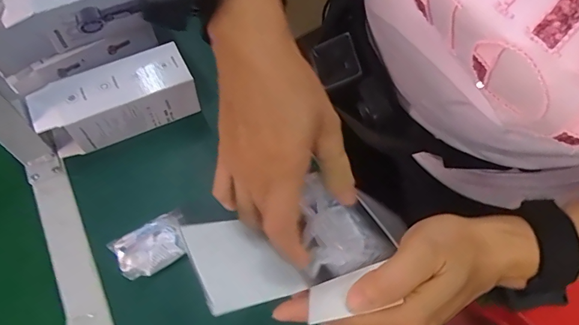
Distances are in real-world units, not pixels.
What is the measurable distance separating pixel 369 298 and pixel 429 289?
0.034 meters

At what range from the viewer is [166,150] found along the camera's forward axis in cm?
57.0

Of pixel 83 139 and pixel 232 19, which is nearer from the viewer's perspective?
pixel 232 19

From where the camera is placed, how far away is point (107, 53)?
0.555 m

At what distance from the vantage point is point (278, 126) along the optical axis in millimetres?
255

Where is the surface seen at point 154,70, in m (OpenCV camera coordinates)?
(-0.168, -0.115, 0.516)

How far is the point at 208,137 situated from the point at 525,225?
17.06 inches

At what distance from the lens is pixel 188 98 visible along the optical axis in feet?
1.780

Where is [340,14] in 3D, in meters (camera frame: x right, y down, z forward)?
(0.057, -0.168, 0.469)

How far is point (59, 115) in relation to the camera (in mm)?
474

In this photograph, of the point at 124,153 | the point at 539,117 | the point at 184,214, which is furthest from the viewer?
the point at 124,153

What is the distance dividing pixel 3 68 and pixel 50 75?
56 mm

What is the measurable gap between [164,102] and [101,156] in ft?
0.359

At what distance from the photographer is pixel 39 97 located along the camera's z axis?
1.587 feet

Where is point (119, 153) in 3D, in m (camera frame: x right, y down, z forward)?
(-0.223, -0.011, 0.544)

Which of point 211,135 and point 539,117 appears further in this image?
point 211,135

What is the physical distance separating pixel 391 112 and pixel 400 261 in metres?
0.174

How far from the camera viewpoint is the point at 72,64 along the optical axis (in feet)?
1.749

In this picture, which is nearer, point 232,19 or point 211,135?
point 232,19

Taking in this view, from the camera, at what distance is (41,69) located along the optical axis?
1.676 ft

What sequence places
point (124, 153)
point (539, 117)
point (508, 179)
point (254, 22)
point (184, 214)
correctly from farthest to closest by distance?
point (124, 153), point (184, 214), point (508, 179), point (254, 22), point (539, 117)

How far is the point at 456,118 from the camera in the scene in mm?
331

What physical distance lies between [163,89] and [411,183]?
37.9 cm
